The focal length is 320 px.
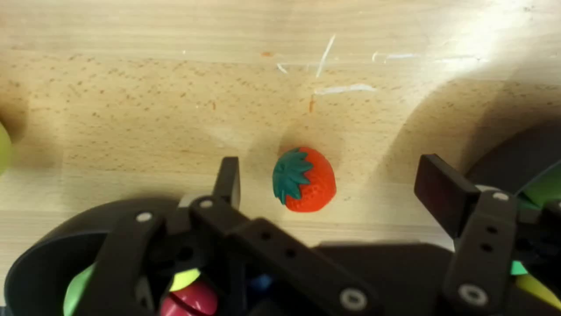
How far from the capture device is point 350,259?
0.088m

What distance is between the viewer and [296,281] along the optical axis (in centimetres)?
7.3

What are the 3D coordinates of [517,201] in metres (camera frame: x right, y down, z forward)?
(0.081, 0.014, 0.110)

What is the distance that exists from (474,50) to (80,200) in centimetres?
30.5

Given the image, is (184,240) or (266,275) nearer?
(266,275)

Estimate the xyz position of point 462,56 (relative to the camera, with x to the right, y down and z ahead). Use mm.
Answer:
(115, -66, 205)

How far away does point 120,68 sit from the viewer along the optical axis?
0.206 meters

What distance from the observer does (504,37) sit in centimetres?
19.9

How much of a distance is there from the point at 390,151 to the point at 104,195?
224 millimetres

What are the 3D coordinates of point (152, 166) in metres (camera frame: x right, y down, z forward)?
(-0.098, 0.005, 0.243)

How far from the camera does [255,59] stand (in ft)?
0.670

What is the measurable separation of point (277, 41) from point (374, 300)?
16.9 centimetres

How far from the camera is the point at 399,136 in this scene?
0.765 feet

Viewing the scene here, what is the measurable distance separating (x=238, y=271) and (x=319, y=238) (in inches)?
7.77

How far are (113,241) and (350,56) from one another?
0.169 metres

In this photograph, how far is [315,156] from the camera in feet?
0.699

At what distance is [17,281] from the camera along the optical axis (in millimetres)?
211

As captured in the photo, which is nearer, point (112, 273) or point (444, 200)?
point (112, 273)

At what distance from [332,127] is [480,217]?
0.463 feet

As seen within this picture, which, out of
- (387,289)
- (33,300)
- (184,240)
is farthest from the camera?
(33,300)

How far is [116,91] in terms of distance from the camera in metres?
0.213

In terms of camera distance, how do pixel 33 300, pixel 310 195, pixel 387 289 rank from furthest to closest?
pixel 33 300, pixel 310 195, pixel 387 289

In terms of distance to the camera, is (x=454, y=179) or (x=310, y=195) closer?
(x=454, y=179)
